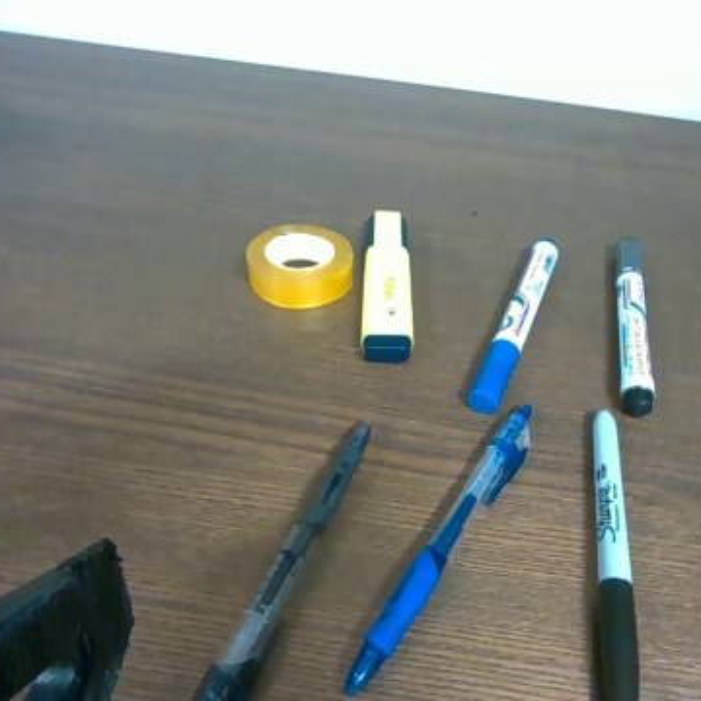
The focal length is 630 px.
The approach-axis offset between the TCP and the yellow highlighter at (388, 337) is 8 inches.
The approach-axis offset between the TCP and the dark pen at (244, 661) is 3 inches.
The approach-axis offset between the TCP and the blue pen at (499, 464) is 6 inches.
For the fingers to point right at the dark pen at (244, 661), the wrist-cam view says move down.
The arm's lateral step to align the jaws with the yellow highlighter is 1 inch to the left.
